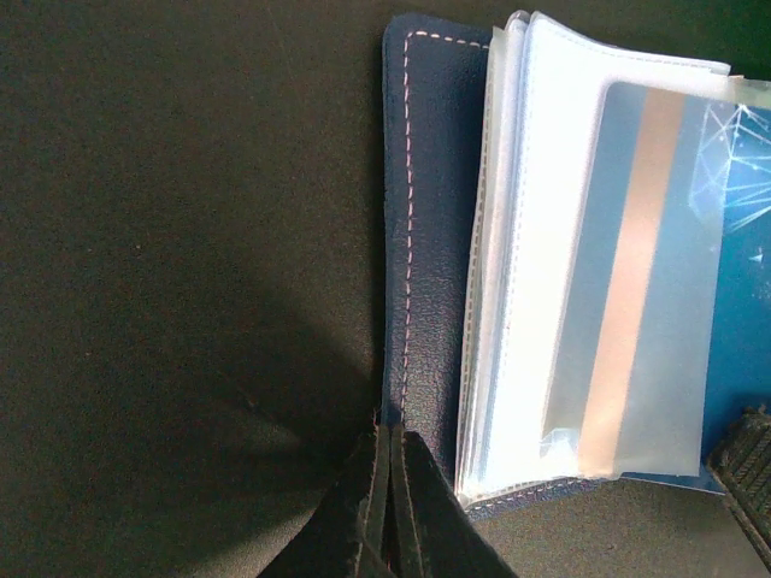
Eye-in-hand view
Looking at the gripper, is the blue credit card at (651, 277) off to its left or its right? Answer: My answer: right.
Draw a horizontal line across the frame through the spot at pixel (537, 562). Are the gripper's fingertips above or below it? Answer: In the frame, the gripper's fingertips are above the spot at pixel (537, 562).
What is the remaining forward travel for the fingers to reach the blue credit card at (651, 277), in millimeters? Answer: The blue credit card at (651, 277): 31 mm.
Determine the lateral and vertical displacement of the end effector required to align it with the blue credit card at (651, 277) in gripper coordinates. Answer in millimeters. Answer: It's 62 mm to the right and 26 mm up in the gripper's frame.
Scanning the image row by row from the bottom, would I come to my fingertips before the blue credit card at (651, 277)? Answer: Yes.
